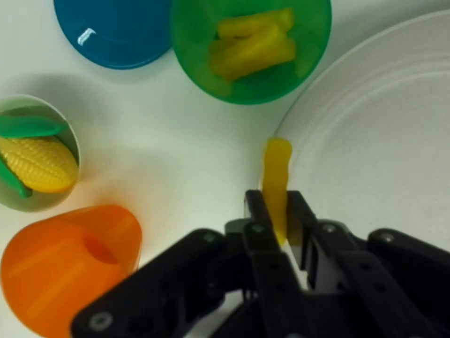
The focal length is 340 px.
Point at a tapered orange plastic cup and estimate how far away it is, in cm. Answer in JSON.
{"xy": [72, 254], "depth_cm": 21.6}
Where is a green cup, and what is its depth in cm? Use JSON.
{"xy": [197, 14], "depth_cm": 19.8}
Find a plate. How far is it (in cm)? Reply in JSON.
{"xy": [393, 127], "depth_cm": 23.5}
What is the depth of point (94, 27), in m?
0.24
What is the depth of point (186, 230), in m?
0.27
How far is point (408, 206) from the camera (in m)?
0.24
